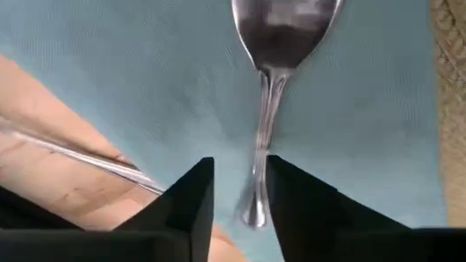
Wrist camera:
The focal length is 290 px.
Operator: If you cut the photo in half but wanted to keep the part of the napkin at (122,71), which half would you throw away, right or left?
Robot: Right.
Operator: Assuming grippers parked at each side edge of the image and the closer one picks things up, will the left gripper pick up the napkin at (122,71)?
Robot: Yes.
